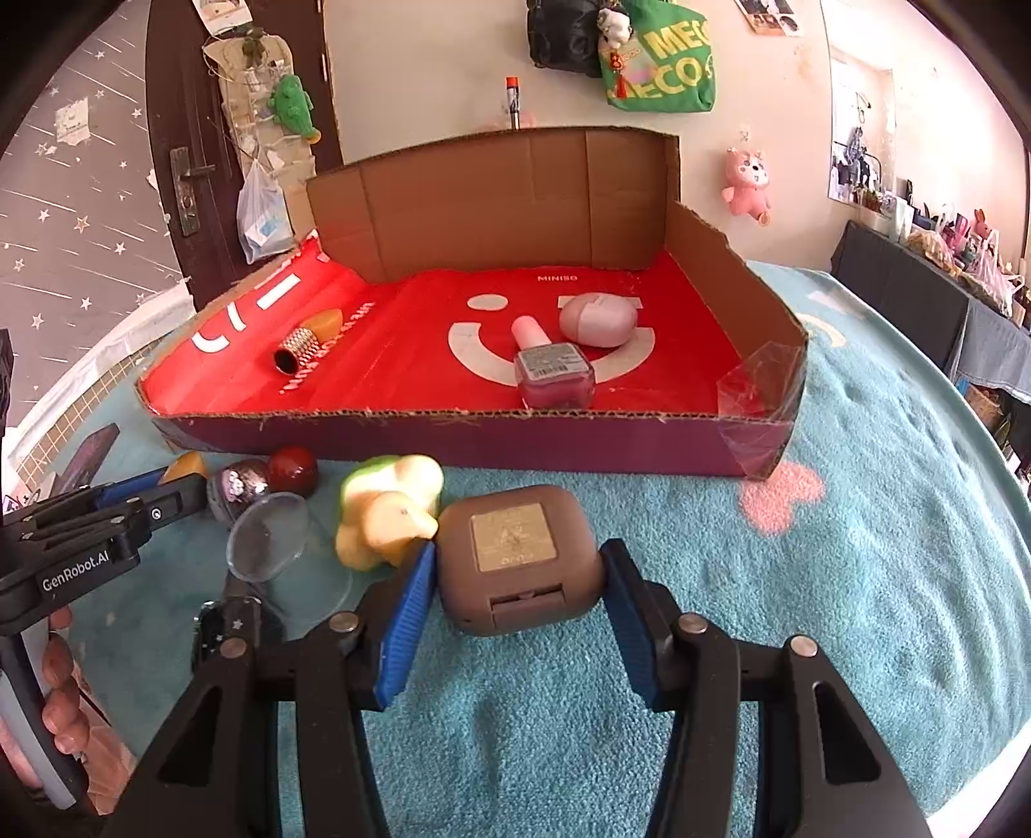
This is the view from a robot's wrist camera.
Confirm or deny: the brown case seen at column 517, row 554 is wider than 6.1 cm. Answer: No.
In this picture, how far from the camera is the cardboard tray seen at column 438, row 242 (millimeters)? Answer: 339 mm.
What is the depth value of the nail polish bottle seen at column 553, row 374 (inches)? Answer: 7.0 in.
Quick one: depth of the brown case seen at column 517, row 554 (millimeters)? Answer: 110 mm.
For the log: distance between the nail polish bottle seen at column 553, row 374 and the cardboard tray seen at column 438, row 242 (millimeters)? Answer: 247 mm.
